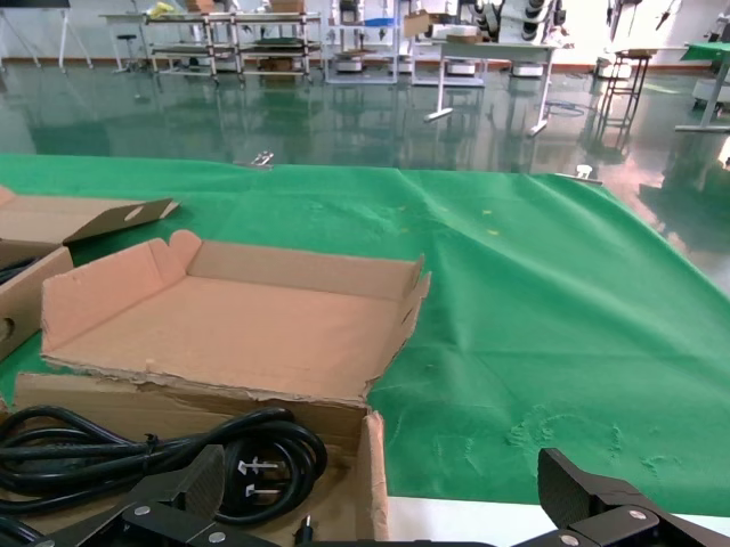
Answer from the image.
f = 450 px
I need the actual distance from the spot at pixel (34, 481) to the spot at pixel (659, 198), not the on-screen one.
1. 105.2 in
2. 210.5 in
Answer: 1
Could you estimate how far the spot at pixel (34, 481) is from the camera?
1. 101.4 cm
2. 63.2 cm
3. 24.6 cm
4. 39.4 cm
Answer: 3
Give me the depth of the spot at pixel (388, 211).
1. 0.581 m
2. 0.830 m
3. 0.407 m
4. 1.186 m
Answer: 1
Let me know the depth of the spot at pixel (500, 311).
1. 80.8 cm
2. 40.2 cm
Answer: 2
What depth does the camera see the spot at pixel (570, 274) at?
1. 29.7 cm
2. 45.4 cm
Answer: 2
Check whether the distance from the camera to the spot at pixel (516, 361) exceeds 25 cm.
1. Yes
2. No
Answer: 1
